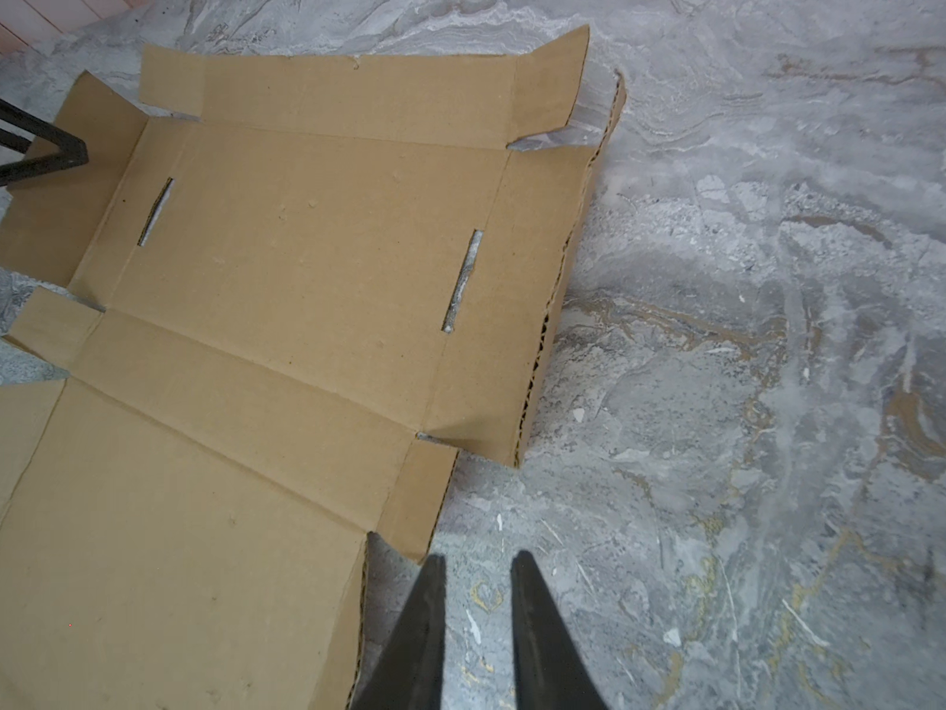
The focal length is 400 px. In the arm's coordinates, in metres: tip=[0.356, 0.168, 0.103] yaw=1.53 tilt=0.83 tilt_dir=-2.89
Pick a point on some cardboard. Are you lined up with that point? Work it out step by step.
Cardboard: at (258, 422)
Spot straight below the gripper: (535, 534)
Error right in the image ≈ -0.157 m
Error up in the image ≈ 0.054 m
Image right, in the arm's axes = (cos(yaw), sin(yaw)) = (cos(1.53), sin(1.53)) = (0.041, 0.999)
Image up, in the arm's axes = (-sin(yaw), cos(yaw)) = (-0.999, 0.041)
Move = error right × image right + error up × image up = -0.157 × (0.041, 0.999) + 0.054 × (-0.999, 0.041) = (-0.060, -0.155) m
Target = tip + move = (0.356, 0.168) + (-0.060, -0.155) = (0.296, 0.013) m
Length of the move = √((-0.060)² + (-0.155)²) = 0.166 m
Lined up (within 0.02 m)? 0.166 ≥ 0.02, so no
